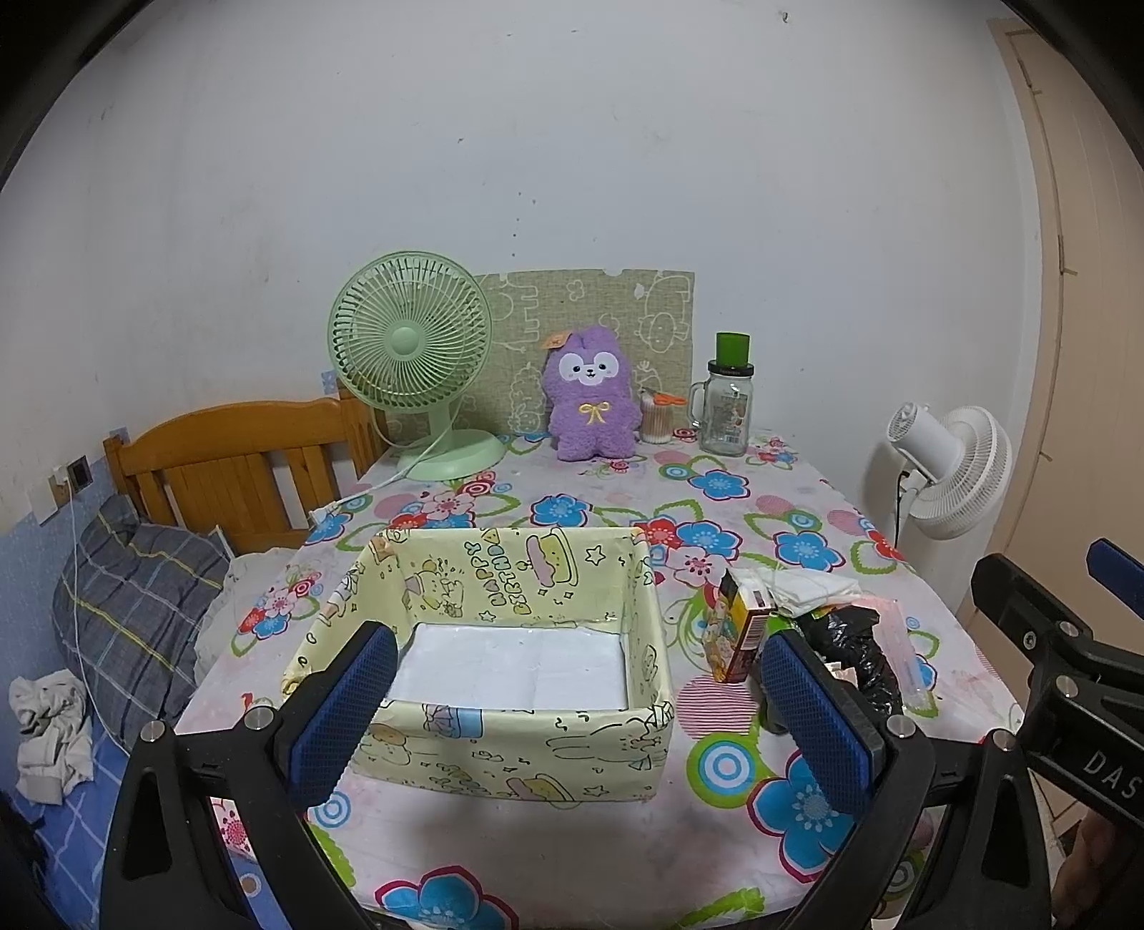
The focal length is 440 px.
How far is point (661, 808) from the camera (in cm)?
20.5
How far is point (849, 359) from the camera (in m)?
0.712
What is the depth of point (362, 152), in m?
0.516
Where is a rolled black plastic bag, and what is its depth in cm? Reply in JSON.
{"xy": [858, 651], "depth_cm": 24.5}
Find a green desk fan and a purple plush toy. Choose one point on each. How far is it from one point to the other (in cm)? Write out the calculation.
Green desk fan: pixel (411, 358), depth ≈ 48.8 cm
Purple plush toy: pixel (590, 393), depth ≈ 63.0 cm
Difference across the image ≈ 22.1 cm
Depth difference = 63.0 - 48.8 = 14.2 cm
Distance = √(difference across the image² + depth difference²) = √(22.1² + 14.2²) = 26.3 cm
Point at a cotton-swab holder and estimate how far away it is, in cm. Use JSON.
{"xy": [654, 418], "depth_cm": 68.6}
